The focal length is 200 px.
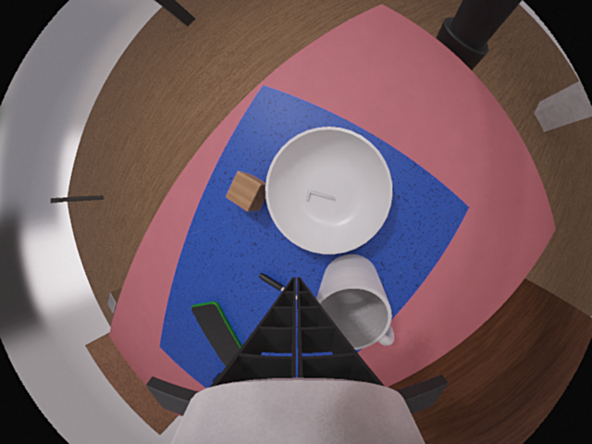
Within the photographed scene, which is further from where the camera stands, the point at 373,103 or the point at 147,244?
the point at 147,244

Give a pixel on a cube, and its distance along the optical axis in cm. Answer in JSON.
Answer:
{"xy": [247, 191], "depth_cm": 21.7}

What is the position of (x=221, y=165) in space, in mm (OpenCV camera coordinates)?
(-107, -81, 261)

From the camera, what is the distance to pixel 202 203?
27.6cm

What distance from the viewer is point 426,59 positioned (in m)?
0.17

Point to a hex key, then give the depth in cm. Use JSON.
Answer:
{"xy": [318, 194], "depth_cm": 22.5}

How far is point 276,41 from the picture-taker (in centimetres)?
101.2

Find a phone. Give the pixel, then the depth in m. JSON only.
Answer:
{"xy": [216, 329], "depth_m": 0.290}

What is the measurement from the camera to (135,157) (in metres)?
1.46

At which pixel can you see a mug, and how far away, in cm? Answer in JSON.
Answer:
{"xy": [356, 304], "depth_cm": 22.5}

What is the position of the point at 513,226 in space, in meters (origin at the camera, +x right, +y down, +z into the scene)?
(0.322, 0.006, 0.163)

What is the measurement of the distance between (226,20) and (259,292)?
2.24 meters

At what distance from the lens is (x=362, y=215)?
213 mm

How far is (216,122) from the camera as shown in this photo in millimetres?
1183

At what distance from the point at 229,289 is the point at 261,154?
0.667ft

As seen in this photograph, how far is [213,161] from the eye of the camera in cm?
26.4

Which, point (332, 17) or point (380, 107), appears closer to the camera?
point (380, 107)

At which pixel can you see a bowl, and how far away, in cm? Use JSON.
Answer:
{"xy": [335, 176], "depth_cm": 22.2}

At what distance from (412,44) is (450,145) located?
168mm

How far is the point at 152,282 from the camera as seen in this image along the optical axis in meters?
0.34

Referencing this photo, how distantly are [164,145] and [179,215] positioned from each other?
60.29 inches

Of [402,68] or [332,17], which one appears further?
[332,17]

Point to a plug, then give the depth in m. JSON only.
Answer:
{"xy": [272, 282], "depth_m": 0.250}
